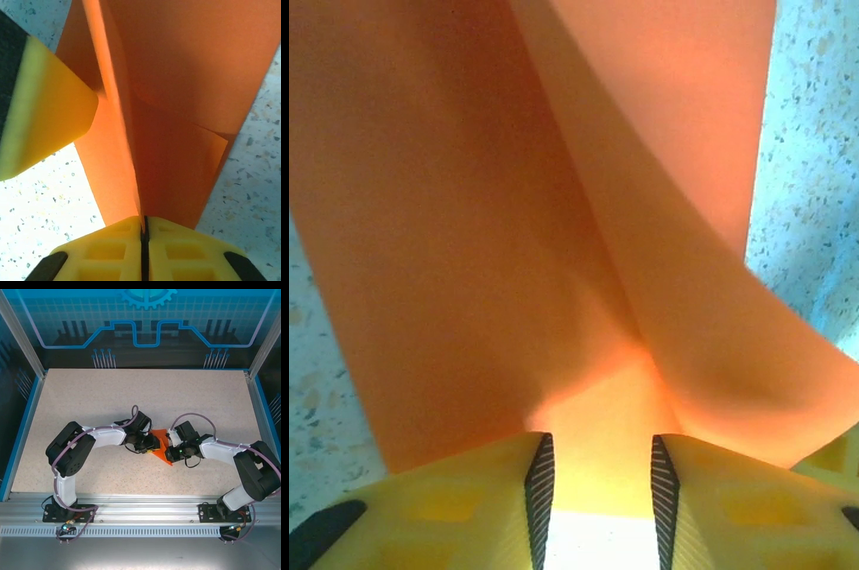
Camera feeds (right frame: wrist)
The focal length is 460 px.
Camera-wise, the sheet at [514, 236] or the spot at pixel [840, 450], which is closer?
sheet at [514, 236]
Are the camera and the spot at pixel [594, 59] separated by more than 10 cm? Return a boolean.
False
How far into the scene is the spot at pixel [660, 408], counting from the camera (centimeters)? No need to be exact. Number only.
12
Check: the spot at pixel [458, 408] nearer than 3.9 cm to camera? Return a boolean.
False
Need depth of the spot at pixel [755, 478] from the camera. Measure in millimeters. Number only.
68
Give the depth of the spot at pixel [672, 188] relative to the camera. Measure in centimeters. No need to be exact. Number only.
10
